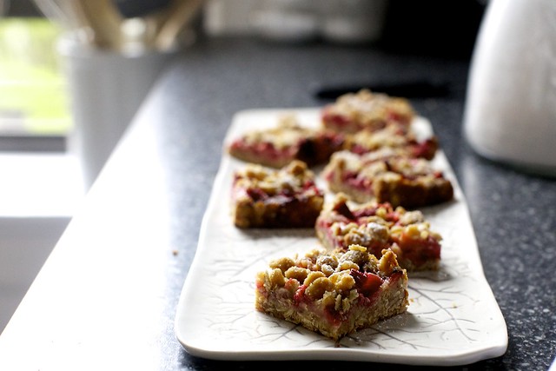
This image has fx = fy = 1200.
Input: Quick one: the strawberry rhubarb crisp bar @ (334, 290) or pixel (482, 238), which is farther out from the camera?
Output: pixel (482, 238)
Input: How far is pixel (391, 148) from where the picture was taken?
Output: about 75.5 centimetres
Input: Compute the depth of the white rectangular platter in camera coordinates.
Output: about 53.9 centimetres
